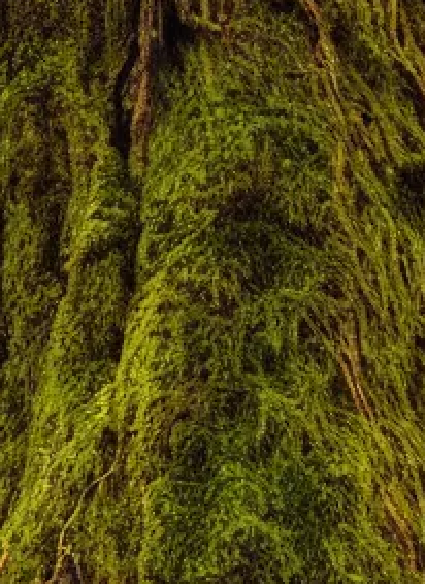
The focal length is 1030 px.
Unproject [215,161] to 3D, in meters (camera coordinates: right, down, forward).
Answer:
(0.00, -0.32, 2.60)

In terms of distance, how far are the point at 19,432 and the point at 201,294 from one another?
0.61m

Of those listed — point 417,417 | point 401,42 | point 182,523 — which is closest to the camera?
point 182,523

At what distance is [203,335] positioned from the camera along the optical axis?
2.38 meters

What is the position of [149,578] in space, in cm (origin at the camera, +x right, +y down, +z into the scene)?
(-13, 60, 212)

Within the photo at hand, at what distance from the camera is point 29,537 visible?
2267mm

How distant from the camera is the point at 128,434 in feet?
7.55

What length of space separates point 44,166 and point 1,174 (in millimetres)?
144

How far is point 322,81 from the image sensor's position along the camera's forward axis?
2785 millimetres

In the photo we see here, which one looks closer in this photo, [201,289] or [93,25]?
[201,289]

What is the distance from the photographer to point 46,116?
9.36 feet

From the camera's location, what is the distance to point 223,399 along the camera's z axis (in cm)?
230

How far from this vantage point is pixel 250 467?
7.29ft

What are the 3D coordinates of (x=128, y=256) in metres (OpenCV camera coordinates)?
(-0.21, -0.09, 2.62)

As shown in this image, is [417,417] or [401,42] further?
[401,42]

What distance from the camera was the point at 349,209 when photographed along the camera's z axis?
2.67 meters

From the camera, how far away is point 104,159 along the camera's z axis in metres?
2.76

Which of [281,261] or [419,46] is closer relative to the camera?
[281,261]

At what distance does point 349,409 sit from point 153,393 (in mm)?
453

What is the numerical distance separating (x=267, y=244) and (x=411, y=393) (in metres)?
0.56

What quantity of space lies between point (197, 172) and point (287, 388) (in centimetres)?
62

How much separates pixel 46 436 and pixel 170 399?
36cm

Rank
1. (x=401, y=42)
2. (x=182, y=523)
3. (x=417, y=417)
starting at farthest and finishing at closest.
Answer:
(x=401, y=42) > (x=417, y=417) > (x=182, y=523)
